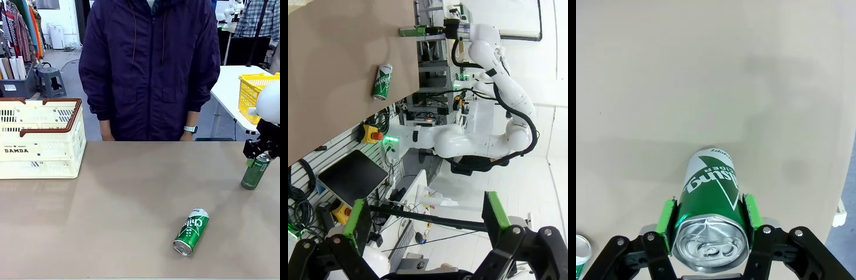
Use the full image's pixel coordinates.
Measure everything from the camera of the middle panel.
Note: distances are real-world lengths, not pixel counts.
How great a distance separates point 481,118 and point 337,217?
251.7 cm

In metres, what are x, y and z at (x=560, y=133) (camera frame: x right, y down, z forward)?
(3.051, -0.165, 4.209)

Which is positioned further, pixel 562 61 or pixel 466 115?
pixel 562 61

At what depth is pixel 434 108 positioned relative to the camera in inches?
121.27

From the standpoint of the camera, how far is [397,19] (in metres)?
0.844

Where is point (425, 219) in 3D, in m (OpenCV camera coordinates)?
(-0.007, 0.281, 0.710)

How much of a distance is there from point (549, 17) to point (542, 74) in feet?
4.204

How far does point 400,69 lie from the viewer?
36.40 inches

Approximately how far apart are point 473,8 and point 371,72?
4.216 meters

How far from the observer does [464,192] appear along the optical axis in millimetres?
3896

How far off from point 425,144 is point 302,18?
78.3 centimetres

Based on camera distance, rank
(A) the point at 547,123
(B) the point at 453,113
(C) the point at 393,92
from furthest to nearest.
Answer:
(A) the point at 547,123 > (B) the point at 453,113 > (C) the point at 393,92

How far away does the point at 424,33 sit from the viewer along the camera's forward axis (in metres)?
0.831

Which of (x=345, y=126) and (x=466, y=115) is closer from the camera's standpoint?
(x=345, y=126)

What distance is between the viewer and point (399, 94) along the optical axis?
94.5cm

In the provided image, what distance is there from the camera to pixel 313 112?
0.487m

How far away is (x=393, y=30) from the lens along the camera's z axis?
32.60 inches

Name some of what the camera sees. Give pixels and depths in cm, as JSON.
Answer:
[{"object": "can", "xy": [383, 82], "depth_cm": 72.7}]
